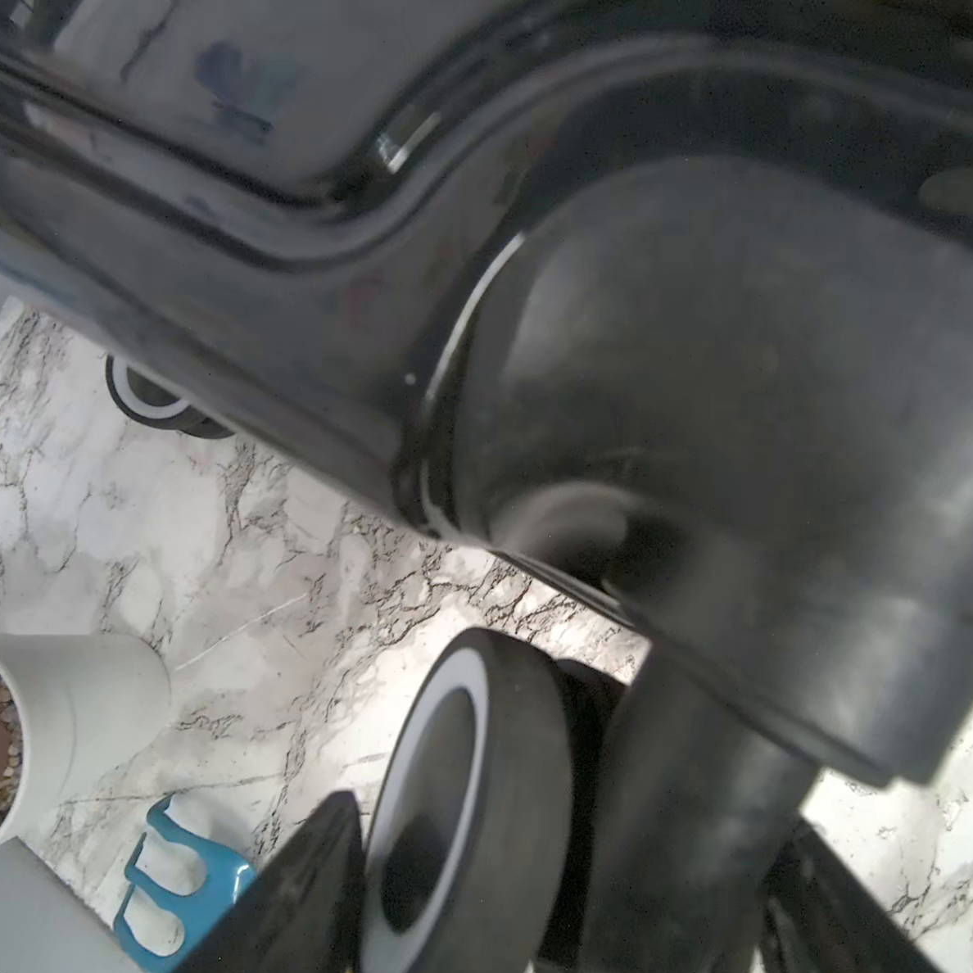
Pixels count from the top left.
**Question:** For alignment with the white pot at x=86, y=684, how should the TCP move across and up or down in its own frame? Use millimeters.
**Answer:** Left: 216 millimeters / down: 105 millimeters.

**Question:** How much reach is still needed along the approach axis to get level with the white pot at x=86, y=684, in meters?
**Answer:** 0.135 meters.

